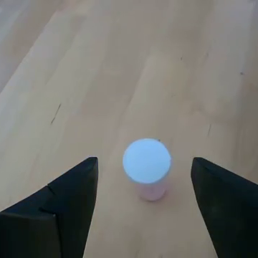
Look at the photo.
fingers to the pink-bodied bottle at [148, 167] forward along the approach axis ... 1.6 cm
